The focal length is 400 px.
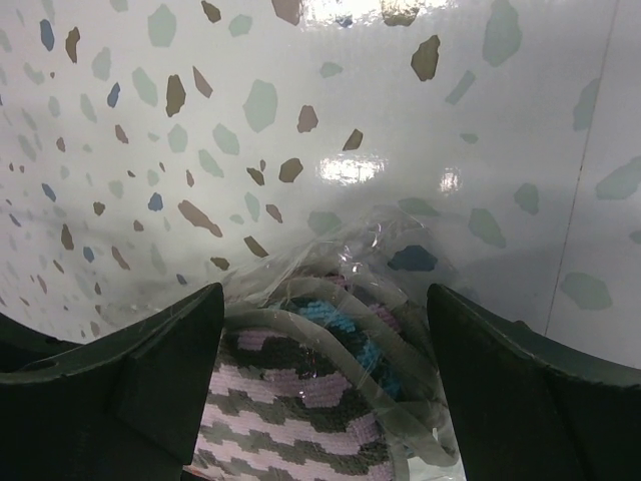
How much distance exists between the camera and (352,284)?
0.16 meters

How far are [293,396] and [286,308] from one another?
3.4 centimetres

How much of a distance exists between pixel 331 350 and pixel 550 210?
8.4 cm

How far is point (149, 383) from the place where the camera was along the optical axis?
8.7 cm

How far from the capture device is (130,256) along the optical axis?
0.26m

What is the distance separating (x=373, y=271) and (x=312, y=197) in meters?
0.04

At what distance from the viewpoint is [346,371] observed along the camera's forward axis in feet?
0.45

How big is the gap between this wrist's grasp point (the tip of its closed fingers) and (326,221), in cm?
3.2

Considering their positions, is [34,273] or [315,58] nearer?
[315,58]

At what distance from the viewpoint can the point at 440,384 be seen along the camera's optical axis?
0.15 metres

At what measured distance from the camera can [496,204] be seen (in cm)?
12.6

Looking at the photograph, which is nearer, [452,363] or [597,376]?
[597,376]

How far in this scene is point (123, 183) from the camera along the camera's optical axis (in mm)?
226

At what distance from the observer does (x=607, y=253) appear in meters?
0.12

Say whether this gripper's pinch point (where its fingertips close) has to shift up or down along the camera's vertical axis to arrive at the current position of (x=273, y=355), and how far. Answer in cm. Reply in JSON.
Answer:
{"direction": "down", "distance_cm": 2.2}

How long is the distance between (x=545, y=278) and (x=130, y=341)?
122 mm

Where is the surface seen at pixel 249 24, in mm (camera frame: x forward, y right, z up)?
(144, -29, 82)

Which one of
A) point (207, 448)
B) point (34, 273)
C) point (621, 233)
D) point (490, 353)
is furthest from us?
point (34, 273)

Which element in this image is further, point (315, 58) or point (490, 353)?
point (315, 58)

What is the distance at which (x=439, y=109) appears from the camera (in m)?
0.12

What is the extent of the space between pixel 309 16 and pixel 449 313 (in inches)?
4.24

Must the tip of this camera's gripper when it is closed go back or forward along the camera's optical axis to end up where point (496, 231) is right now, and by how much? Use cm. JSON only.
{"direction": "back", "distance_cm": 2.0}

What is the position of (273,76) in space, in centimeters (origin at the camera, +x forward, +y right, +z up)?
(14.8, -2.1, 6.4)

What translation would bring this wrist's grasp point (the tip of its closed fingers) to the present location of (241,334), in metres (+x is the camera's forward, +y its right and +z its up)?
(0.001, -0.032, -0.015)

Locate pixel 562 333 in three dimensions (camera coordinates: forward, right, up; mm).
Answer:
(132, 79, -29)

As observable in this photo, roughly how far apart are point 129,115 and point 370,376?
0.565 feet

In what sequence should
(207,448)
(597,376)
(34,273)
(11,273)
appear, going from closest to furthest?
(597,376), (207,448), (34,273), (11,273)
